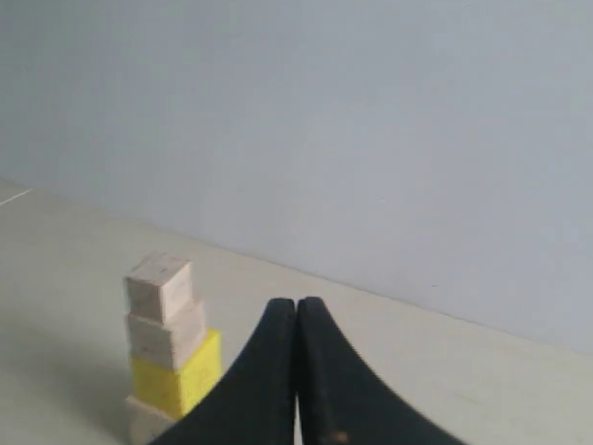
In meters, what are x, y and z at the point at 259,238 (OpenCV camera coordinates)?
(-0.063, 0.026, 0.807)

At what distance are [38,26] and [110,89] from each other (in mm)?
169

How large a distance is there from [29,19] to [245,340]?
65.8 cm

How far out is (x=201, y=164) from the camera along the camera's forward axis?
0.789 meters

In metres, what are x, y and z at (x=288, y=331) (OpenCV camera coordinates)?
(-0.002, 0.022, 0.098)

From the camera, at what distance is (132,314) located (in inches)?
17.02

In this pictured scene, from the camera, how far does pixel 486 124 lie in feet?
1.862

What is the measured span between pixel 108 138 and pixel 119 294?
0.295 m

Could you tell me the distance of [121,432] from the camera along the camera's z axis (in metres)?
0.543

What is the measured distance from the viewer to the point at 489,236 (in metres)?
0.630

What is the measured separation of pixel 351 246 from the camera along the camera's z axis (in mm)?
733

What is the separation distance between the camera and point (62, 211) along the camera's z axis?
37.21 inches

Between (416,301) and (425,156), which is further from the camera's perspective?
(416,301)

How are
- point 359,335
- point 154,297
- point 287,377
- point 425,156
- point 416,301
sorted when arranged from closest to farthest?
point 287,377
point 154,297
point 425,156
point 359,335
point 416,301

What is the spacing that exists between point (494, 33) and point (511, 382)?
0.418m

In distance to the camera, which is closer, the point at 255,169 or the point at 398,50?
the point at 398,50

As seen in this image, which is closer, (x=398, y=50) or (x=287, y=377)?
(x=287, y=377)

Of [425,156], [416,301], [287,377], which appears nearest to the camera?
[287,377]

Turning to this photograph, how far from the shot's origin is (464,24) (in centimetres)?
53.0

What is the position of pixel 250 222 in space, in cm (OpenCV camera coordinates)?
(-7.7, 0.0, 79.9)

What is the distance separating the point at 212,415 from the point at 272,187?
2.239 ft

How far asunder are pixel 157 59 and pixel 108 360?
443 mm

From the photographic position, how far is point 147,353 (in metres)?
0.441
